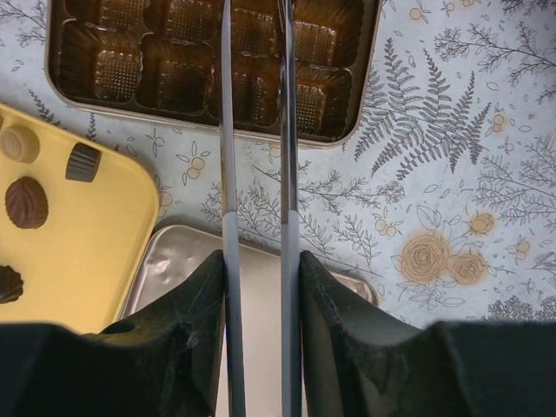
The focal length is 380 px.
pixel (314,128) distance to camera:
28cm.
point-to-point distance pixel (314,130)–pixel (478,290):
20cm.
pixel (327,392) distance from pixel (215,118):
18cm.
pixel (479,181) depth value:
31cm.
